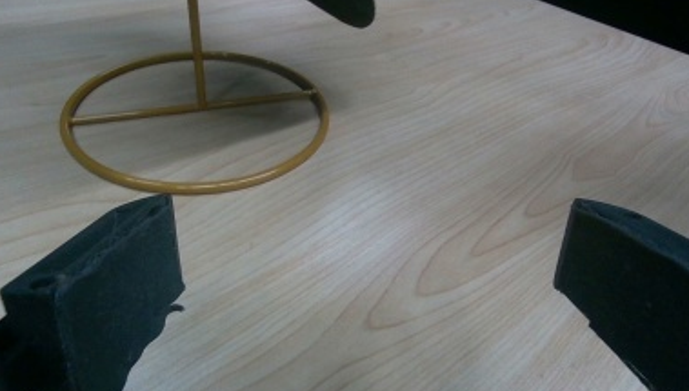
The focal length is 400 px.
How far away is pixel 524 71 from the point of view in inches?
14.56

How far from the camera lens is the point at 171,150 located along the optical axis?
8.58 inches

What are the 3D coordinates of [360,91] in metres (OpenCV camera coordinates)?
(0.012, -0.078, 0.299)

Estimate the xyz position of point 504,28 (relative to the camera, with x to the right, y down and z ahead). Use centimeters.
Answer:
(18.4, -19.3, 46.1)

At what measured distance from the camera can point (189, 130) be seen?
0.766 feet

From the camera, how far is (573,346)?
16.0 cm

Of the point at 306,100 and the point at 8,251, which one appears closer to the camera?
the point at 8,251

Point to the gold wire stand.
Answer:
[193,119]

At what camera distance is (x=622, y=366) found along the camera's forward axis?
156 mm

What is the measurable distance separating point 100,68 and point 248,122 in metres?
0.127

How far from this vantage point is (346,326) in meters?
0.153

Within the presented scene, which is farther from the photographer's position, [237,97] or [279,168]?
[237,97]

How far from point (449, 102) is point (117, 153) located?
0.752 ft

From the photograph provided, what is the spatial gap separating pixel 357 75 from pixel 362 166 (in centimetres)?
11.9

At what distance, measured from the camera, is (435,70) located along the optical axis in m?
0.347

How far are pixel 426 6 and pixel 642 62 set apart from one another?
0.242 m

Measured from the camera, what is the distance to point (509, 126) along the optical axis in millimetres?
288

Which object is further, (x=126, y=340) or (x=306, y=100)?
(x=306, y=100)
